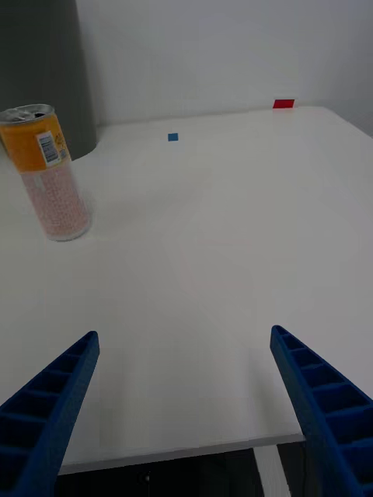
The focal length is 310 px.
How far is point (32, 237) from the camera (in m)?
0.353
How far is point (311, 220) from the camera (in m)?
0.343
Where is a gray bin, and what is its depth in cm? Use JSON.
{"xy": [47, 71], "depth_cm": 41.9}
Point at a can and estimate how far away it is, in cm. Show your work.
Pixel: (50, 175)
Opposite edges: (21, 106), (67, 240)
Apparent size = sqrt((67 - 21)**2 + (240 - 106)**2) = 142 px
Physical size ~ 13.7 cm
Distance = focal length * physical size / apparent size = 310 * 13.7 / 142 = 29.9 cm
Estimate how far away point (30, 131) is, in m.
0.262
